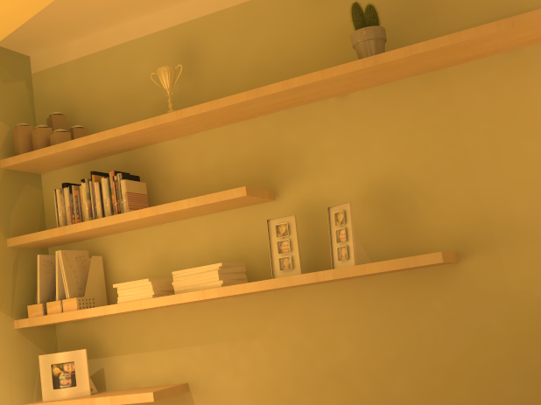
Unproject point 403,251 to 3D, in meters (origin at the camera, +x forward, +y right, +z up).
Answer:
(3.27, 0.55, -0.20)

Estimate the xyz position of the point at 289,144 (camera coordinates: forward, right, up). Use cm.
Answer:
(352, 8, 26)

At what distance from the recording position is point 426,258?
2924 millimetres

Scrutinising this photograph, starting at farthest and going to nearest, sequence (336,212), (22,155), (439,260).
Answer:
(22,155)
(336,212)
(439,260)

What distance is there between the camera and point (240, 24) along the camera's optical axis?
367cm

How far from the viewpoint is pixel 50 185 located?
408cm

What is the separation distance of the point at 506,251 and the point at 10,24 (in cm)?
221

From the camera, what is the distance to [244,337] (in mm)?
3544

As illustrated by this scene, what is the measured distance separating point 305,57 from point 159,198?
0.99 meters

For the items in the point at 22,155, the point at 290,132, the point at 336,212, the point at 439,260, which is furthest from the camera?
the point at 22,155

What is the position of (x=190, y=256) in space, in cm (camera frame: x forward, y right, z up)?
(369, -38, -26)

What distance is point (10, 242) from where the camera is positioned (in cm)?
377

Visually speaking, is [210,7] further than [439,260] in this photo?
Yes

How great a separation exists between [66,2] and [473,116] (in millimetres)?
1921

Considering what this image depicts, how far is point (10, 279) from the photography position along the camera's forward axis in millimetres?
3760

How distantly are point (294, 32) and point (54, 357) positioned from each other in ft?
6.25

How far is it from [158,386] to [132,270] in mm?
571

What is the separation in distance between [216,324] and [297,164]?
0.83 m

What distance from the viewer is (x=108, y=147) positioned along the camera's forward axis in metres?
3.74

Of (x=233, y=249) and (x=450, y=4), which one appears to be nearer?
(x=450, y=4)

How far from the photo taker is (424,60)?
3.10 m

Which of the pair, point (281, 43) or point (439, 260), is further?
point (281, 43)

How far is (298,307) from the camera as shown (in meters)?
3.45
